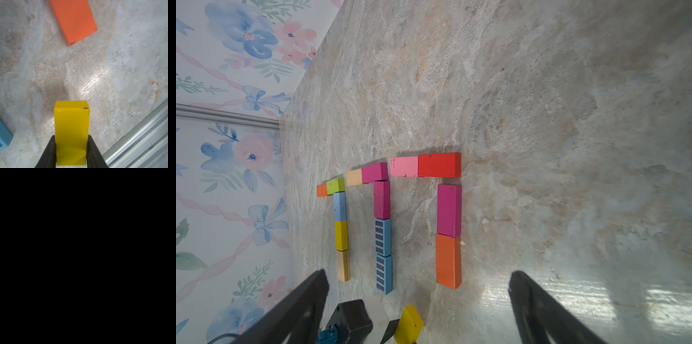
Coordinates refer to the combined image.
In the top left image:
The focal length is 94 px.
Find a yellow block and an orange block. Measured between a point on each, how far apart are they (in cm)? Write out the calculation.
Yellow block: pixel (71, 127), depth ≈ 7.8 cm
Orange block: pixel (74, 20), depth ≈ 8.3 cm
Offset across the image ≈ 8.7 cm
Depth offset = 8.3 − 7.8 = 0.5 cm
Distance = √(offset across the image² + depth offset²) = √(8.7² + 0.5²) = 8.7 cm
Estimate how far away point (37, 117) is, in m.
0.117
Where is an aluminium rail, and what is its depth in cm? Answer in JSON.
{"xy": [157, 131], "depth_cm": 14.7}
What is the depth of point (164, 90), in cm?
13.2
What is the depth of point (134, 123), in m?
0.139
